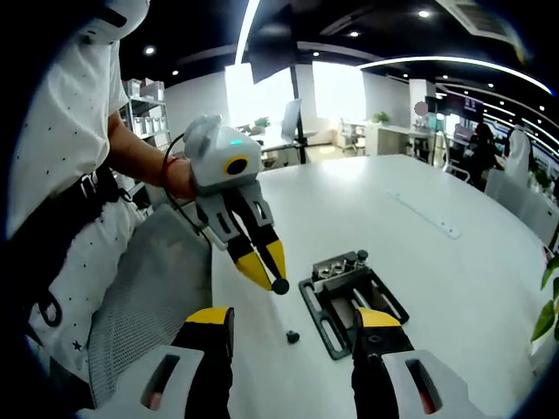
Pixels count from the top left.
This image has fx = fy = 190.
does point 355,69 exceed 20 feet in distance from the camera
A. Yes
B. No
B
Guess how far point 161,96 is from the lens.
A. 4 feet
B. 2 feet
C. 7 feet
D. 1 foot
C
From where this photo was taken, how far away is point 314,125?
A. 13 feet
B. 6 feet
A
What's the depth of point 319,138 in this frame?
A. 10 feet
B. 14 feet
B
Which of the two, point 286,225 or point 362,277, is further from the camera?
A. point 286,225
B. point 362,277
A
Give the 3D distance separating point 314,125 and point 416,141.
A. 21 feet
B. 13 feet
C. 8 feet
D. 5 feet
C
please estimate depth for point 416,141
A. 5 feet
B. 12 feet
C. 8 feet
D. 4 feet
C
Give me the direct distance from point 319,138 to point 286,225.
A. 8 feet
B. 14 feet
B
